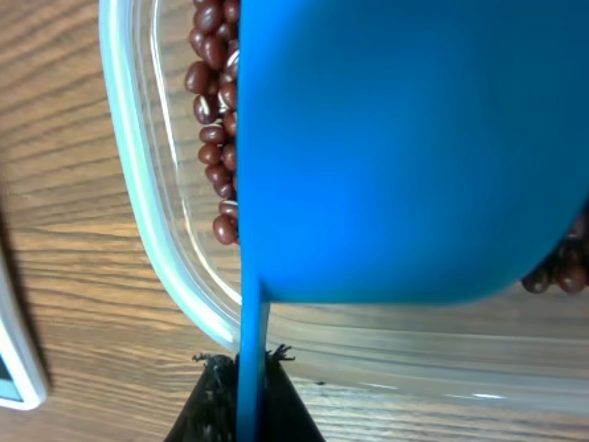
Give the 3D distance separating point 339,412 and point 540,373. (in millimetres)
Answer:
I get 78 millimetres.
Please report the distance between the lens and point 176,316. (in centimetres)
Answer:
Somewhere near 19.8 centimetres.
